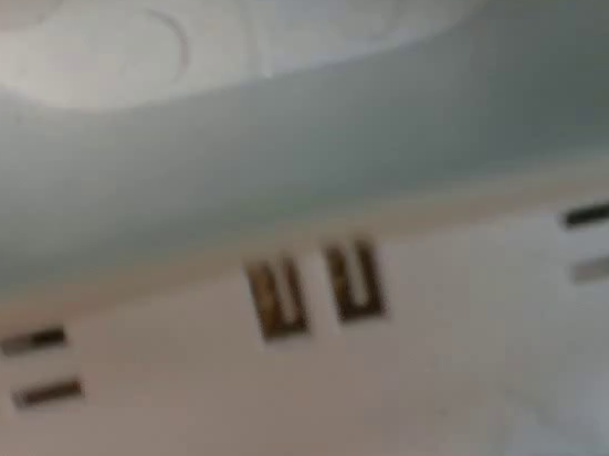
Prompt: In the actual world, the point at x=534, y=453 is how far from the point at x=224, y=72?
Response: Around 57 mm.

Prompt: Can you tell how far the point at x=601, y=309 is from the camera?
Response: Around 115 mm.

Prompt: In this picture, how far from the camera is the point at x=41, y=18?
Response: Around 103 mm.

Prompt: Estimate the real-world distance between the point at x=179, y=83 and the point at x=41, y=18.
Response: Around 15 mm.

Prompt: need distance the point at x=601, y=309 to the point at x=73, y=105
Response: Around 63 mm.

